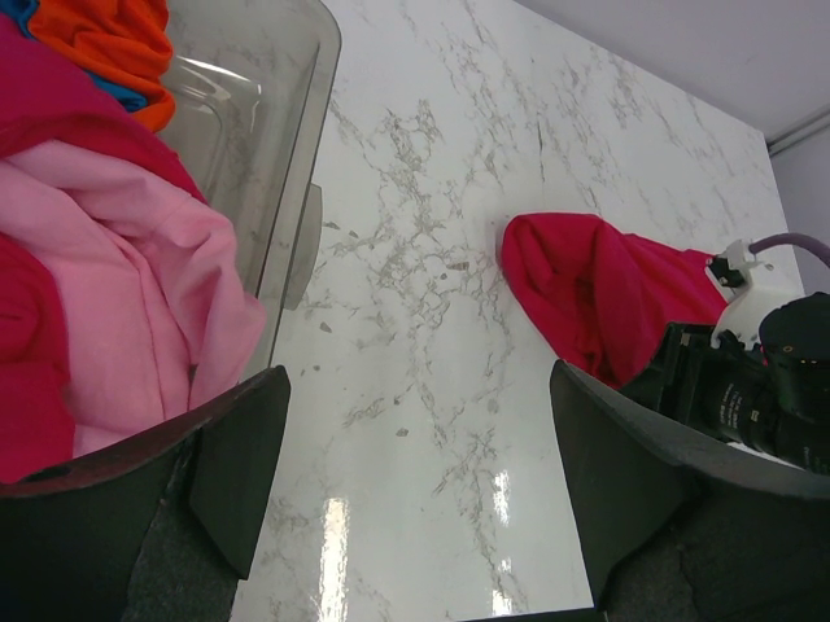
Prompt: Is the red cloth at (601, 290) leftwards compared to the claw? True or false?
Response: False.

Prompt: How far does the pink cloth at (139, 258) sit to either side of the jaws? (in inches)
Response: 6.6 in left.

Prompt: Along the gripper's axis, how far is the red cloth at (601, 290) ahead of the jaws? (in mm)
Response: 246 mm.

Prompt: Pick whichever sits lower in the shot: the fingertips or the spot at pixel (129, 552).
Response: The spot at pixel (129, 552).

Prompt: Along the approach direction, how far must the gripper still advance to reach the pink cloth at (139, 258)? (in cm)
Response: 13.9 cm.

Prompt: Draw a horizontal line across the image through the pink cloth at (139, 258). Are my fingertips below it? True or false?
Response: True.

